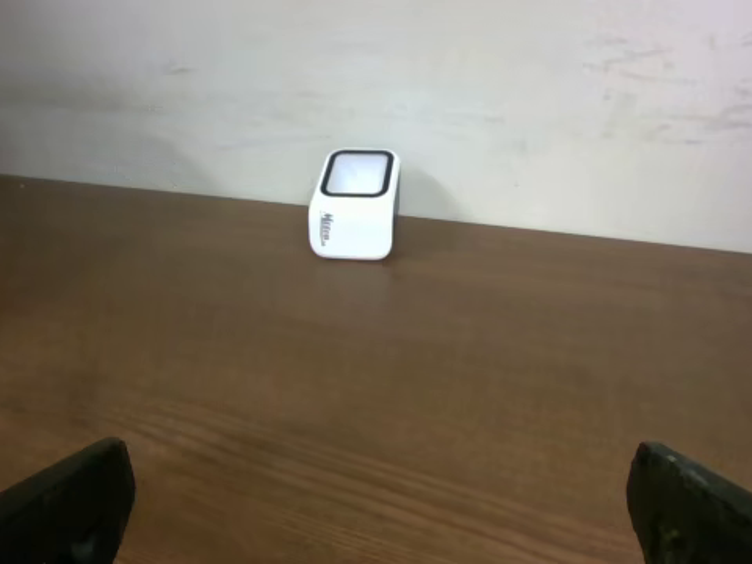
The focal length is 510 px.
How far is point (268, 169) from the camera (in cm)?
69.4
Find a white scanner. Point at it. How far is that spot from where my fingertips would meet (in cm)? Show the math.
Where the fingertips would meet: at (376, 466), depth ≈ 9.5 cm
White scanner: at (356, 198), depth ≈ 53.5 cm
Ahead = object depth - fingertip depth = 53.5 - 9.5 = 44.0 cm
Right of the fingertips ≈ -2.2 cm
Down from the fingertips ≈ -12.1 cm
Distance = sqrt(ahead^2 + right^2 + down^2) = sqrt(44.0^2 + (-2.2)^2 + (-12.1)^2) = 45.7 cm
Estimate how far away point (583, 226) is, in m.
0.59
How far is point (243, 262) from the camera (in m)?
0.56
